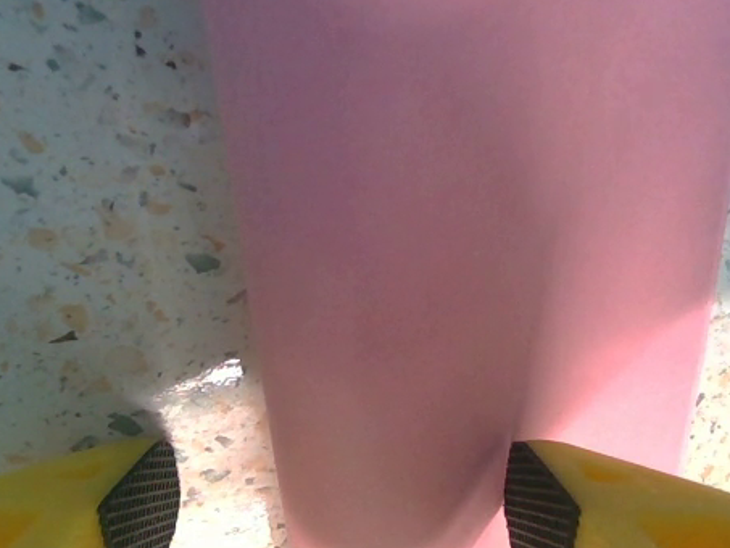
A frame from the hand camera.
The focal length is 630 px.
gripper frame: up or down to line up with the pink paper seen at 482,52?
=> Up.
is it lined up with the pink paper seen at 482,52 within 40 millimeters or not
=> No.
